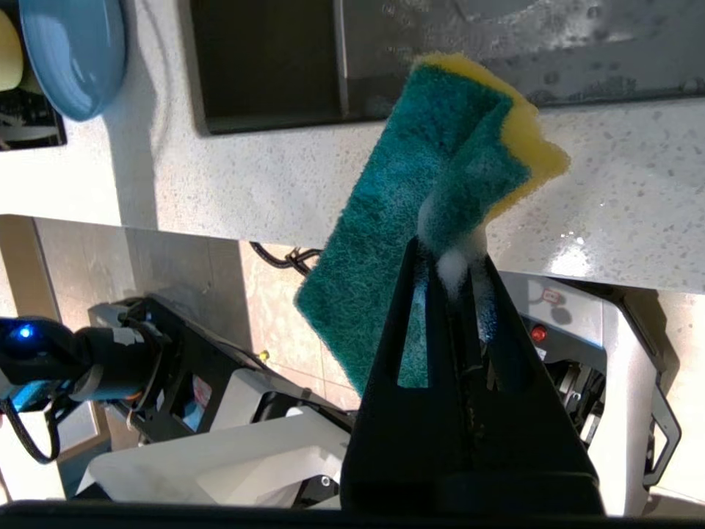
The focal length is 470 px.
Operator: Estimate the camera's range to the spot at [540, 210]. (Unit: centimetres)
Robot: 28.0 cm
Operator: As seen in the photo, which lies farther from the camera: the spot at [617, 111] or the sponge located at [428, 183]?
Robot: the spot at [617, 111]
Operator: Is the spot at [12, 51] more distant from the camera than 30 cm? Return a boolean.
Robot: true
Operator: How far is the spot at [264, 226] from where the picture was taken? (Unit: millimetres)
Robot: 445 mm
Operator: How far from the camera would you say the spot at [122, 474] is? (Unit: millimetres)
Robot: 294 mm
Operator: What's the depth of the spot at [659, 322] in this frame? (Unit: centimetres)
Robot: 97.1 cm
